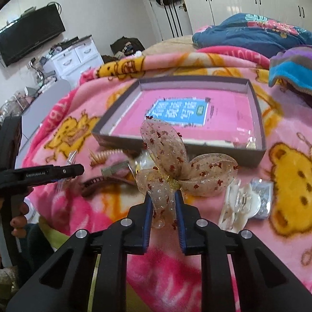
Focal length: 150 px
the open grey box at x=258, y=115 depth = 0.200 meters
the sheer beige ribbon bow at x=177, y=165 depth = 0.130 meters
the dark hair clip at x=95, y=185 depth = 0.210 meters
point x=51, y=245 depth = 0.160 meters
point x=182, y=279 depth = 0.118 meters
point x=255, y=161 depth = 0.170 meters
